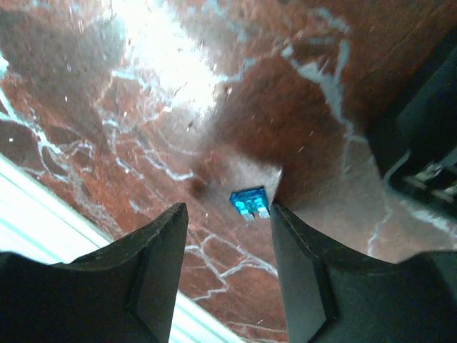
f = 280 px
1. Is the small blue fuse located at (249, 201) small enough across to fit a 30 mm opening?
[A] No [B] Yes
[B]
